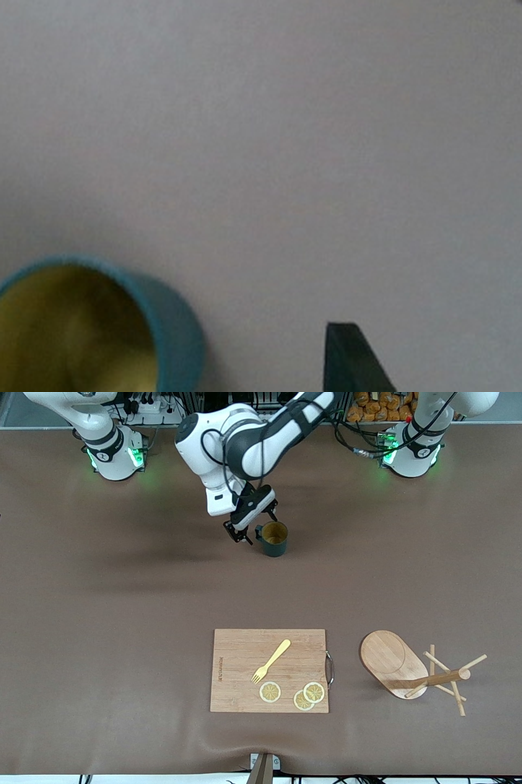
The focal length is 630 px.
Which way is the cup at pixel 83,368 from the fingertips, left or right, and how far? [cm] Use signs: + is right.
-4.1
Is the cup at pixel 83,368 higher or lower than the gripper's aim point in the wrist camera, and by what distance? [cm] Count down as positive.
8.5
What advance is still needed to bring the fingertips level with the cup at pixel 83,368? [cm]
16.1
